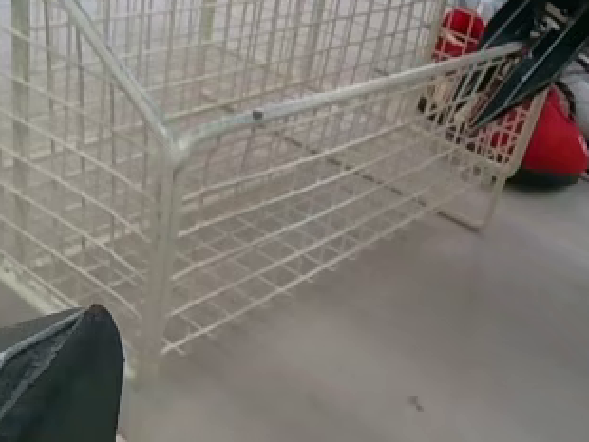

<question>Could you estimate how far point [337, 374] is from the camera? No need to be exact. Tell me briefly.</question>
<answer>Measured from the camera, point [337, 374] is 26 cm away.</answer>
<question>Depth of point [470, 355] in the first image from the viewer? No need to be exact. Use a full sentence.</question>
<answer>In camera coordinates, point [470, 355] in the first image has a depth of 28 cm.</answer>
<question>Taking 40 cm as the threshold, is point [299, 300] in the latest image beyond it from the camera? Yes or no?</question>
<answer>No.</answer>
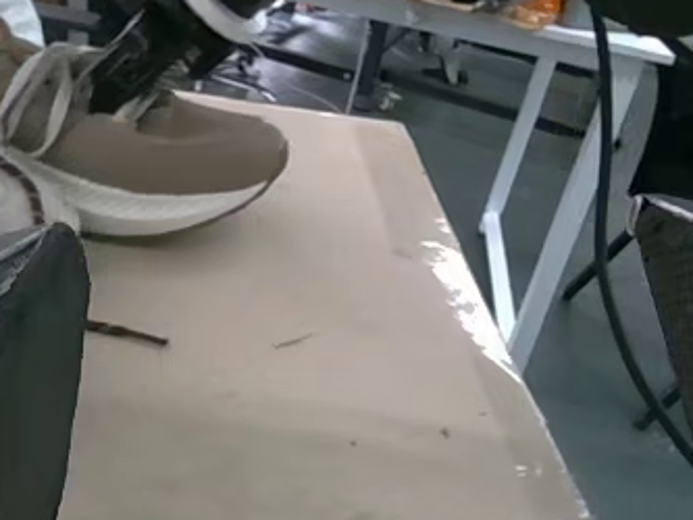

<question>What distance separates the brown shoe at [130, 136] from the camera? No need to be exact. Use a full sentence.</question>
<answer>The estimated depth of the brown shoe at [130, 136] from the camera is 37 cm.</answer>
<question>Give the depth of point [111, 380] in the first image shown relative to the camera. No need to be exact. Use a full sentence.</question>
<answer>The camera sees point [111, 380] in the first image shown at a depth of 9 cm.</answer>
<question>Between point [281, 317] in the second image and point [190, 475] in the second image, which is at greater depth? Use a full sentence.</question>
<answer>Of the pair point [281, 317] in the second image and point [190, 475] in the second image, the one farther out is point [281, 317] in the second image.</answer>
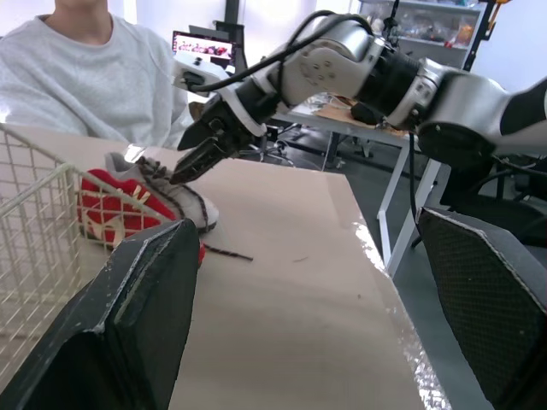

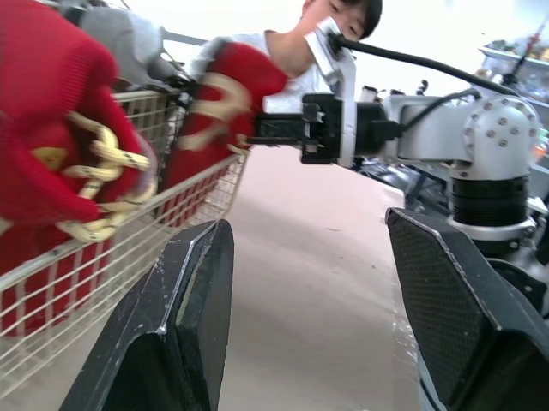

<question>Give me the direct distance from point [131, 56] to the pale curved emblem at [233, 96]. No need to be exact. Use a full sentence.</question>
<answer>Between point [131, 56] and the pale curved emblem at [233, 96], the distance is 7 cm.</answer>
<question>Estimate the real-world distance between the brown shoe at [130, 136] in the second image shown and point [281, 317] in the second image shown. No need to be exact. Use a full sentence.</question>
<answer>The actual distance between the brown shoe at [130, 136] in the second image shown and point [281, 317] in the second image shown is close to 11 cm.</answer>
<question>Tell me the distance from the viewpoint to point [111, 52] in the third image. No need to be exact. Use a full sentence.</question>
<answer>In camera coordinates, point [111, 52] in the third image has a depth of 77 cm.</answer>
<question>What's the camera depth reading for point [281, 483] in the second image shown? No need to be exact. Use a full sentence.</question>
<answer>By my estimate, point [281, 483] in the second image shown is 29 cm from the camera.</answer>
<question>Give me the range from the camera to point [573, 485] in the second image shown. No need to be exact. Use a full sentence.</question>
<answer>The distance between the lens and point [573, 485] in the second image shown is 33 cm.</answer>
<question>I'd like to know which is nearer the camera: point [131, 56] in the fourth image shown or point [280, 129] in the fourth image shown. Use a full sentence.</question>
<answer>When point [131, 56] in the fourth image shown and point [280, 129] in the fourth image shown are compared by distance to the camera, the closer is point [131, 56] in the fourth image shown.</answer>
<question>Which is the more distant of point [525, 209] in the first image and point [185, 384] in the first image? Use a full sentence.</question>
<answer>Looking at point [525, 209] in the first image and point [185, 384] in the first image, the one further back is point [525, 209] in the first image.</answer>
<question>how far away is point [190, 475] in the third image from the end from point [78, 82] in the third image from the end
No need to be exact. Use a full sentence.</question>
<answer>From point [78, 82] in the third image from the end to point [190, 475] in the third image from the end it is 20 cm.</answer>
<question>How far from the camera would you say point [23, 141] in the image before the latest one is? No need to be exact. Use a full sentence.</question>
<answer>The estimated depth of point [23, 141] in the image before the latest one from the camera is 19 cm.</answer>
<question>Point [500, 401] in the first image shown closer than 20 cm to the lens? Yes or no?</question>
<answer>No.</answer>
